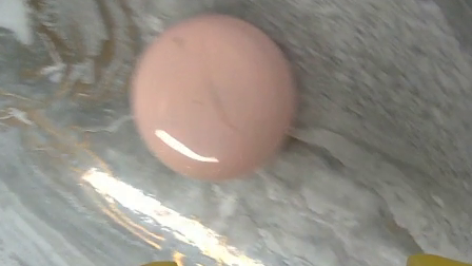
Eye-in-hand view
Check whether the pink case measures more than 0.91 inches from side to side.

yes

